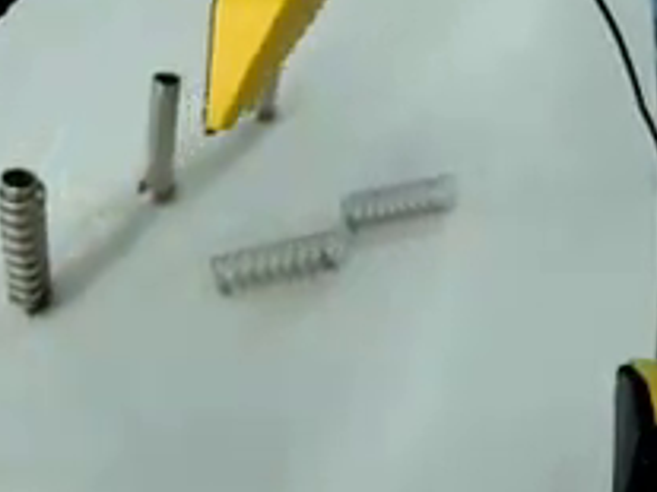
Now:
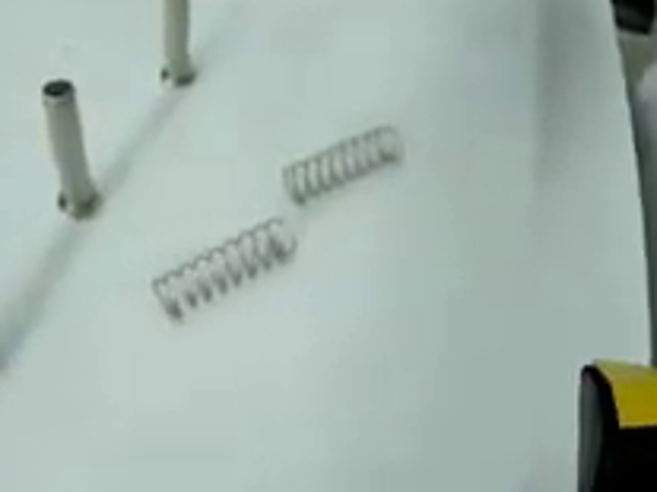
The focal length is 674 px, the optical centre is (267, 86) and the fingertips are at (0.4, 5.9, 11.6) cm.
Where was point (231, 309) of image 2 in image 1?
[282, 301]
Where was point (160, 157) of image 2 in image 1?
[236, 171]
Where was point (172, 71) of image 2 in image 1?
[258, 107]
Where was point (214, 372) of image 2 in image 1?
[256, 347]
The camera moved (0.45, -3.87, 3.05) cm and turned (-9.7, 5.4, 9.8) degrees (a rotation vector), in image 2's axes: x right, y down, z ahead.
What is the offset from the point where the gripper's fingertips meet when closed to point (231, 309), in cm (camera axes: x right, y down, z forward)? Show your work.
Match in image 1: (282, 301)
Lens distortion: small
Without the rotation = (282, 301) rotated by (9.7, -5.4, -9.8) degrees = (245, 181)
Parallax in y = 181 - 309 = -128 px
Pixels from centre = 181 - 86 = 95 px
Depth = (focal length × move down - pixels from centre × move ahead) / parallax = (674 × (-3.87) - 95 × 3.05) / (-128) = (-2608.38 - 289.75) / (-128) = -2898.13 / (-128) = 22.6 cm
Right of the camera ≈ -1.3 cm
Down from the camera ≈ 7.8 cm
From the fingertips = (right, down, depth) - fingertips = (-1.3, 7.8, 22.6) - (0.4, 5.9, 11.6) = (-1.7, 1.9, 11.0) cm
Between the fingers? no
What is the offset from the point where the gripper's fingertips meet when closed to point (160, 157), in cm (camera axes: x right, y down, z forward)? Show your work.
Match in image 1: (236, 171)
Lens distortion: small
Without the rotation = (236, 171) rotated by (9.7, -5.4, -9.8) degrees = (178, 67)
Parallax in y = 67 - 157 = -90 px
Pixels from centre = 67 - 86 = -19 px
Depth = (focal length × move down - pixels from centre × move ahead) / parallax = (674 × (-3.87) - (-19) × 3.05) / (-90) = (-2608.38 - (-57.95)) / (-90) = -2550.43 / (-90) = 28.3 cm
Right of the camera = (x - centre x) × depth / focal length = (160 - 267) × 28.3 / 674 = -4.5 cm
Down from the camera = (y - centre y) × depth / focal length = (157 - 86) × 28.3 / 674 = 3.0 cm
From the fingertips = (right, down, depth) - fingertips = (-4.5, 3.0, 28.3) - (0.4, 5.9, 11.6) = (-4.9, -2.9, 16.7) cm
Between the fingers? no
